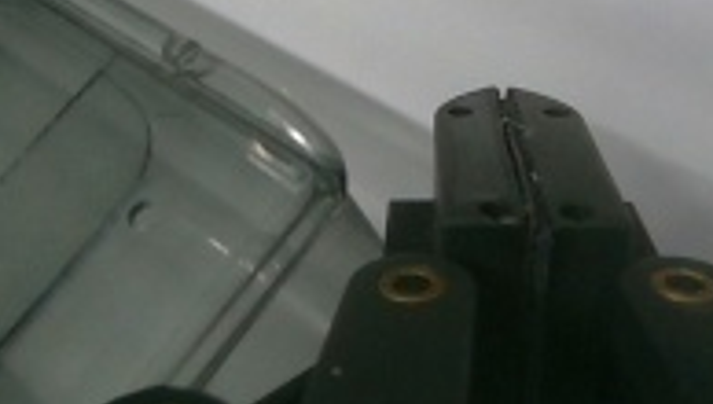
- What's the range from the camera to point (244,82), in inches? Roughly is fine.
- Close to 6 inches.
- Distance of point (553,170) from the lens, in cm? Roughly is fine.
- Roughly 9 centimetres from the viewpoint.
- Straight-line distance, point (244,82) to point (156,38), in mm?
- Roughly 27 millimetres in a straight line.
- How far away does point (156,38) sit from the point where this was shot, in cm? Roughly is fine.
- The camera is 17 centimetres from point (156,38).
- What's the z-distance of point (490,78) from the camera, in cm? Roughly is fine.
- 14 centimetres, roughly.
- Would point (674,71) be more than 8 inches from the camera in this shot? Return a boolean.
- false
